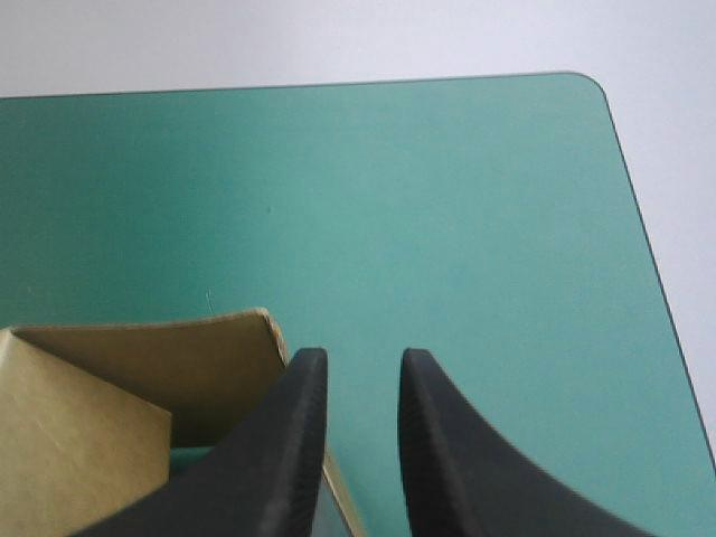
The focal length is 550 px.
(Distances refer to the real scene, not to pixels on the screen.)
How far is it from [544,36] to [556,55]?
2.7 centimetres

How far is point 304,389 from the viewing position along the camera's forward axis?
9.7 centimetres

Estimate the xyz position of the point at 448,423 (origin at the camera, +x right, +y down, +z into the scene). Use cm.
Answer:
(1.4, 2.9, 8.7)

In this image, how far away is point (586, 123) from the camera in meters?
0.487

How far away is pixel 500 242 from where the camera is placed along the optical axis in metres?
0.437

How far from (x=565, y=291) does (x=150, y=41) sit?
456 mm

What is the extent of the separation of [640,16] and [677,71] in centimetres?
7.6

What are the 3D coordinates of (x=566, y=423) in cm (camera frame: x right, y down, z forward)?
(14.0, 12.1, 37.3)

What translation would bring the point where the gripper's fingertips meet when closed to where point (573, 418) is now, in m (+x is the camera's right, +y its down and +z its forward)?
(0.144, 0.086, 0.252)

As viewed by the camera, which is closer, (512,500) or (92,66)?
(512,500)

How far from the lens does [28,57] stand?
0.553m

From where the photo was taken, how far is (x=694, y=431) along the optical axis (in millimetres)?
367

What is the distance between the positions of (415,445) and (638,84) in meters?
0.522

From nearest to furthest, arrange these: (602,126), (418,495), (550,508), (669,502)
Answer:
(550,508)
(418,495)
(669,502)
(602,126)

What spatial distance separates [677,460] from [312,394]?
35.3 cm

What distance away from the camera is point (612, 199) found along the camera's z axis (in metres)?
0.451

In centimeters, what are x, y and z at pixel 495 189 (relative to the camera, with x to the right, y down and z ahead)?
(11.5, -4.4, 45.9)

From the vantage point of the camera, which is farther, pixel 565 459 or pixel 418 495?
pixel 565 459

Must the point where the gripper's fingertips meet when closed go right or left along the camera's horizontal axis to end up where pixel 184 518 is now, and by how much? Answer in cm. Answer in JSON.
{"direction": "left", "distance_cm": 2.0}

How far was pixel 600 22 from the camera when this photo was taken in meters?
0.555

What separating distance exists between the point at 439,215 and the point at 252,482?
1.283 ft

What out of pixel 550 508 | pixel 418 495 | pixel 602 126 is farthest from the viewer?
pixel 602 126

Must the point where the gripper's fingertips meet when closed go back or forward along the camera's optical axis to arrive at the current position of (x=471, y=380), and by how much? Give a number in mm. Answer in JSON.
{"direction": "forward", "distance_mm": 266}

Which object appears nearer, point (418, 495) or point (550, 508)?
point (550, 508)

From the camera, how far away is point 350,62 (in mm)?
535

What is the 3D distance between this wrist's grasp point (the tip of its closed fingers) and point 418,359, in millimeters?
17

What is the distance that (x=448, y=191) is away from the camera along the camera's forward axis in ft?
1.509
